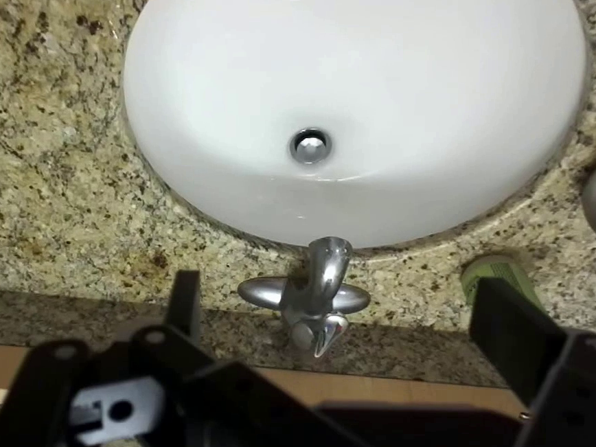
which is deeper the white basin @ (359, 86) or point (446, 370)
That's point (446, 370).
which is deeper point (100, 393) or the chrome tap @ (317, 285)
That's the chrome tap @ (317, 285).
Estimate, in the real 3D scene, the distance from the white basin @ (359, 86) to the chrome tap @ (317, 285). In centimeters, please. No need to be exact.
Somewhere around 20 centimeters.
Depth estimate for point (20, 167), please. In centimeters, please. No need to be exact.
Close to 49 centimeters.
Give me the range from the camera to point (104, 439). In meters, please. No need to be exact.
Close to 0.11 meters.
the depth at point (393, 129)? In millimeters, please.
506 millimeters from the camera.
